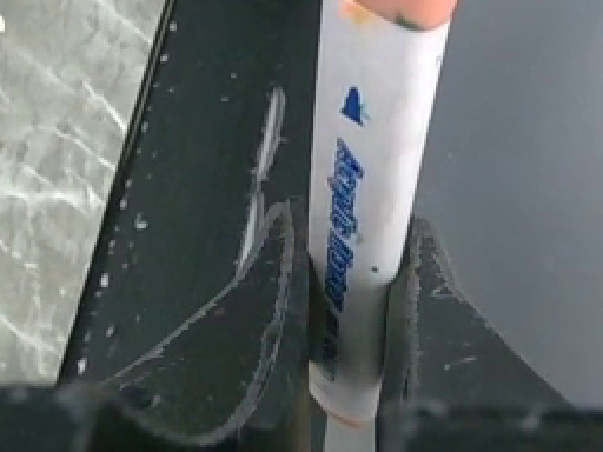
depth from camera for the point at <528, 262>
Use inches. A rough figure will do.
21 in from the camera.
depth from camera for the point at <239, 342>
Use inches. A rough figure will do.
4 in from the camera.
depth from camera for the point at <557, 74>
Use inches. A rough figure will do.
24 in from the camera.
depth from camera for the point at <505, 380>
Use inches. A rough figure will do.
3 in from the camera.
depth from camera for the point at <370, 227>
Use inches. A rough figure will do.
4 in from the camera.
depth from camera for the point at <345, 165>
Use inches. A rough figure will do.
4 in from the camera.
